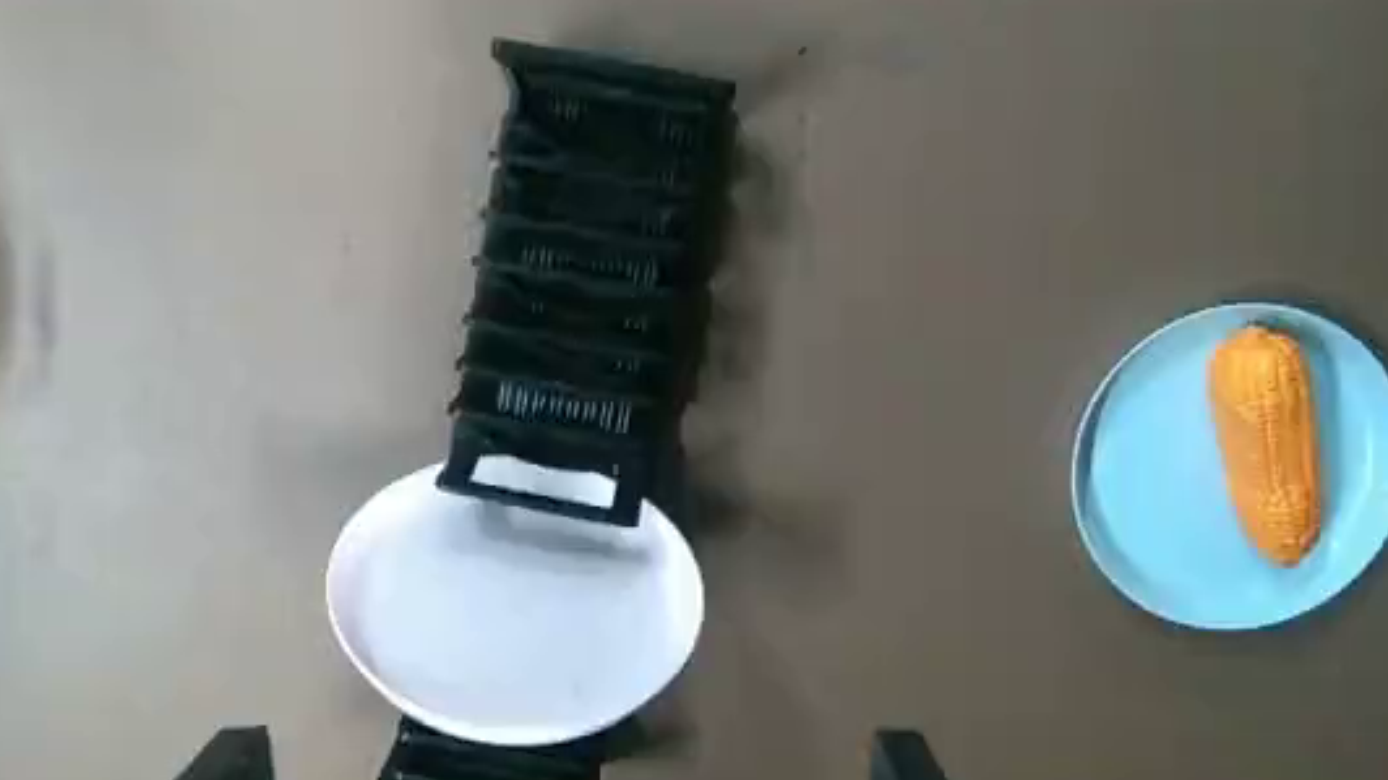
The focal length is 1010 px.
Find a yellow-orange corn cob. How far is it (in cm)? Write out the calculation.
Position in the image: (1261, 374)
Edge pixels: (1251, 326), (1285, 564)
Apparent span = sqrt((1285 - 1251)^2 + (564 - 326)^2) = 240 px
Physical span ≈ 13.3 cm
Distance from the camera = focal length * physical span / apparent span = 1010 * 13.3 / 240 = 56.0 cm
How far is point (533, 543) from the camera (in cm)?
53.8
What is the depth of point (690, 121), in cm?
51.9
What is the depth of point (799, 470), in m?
0.58
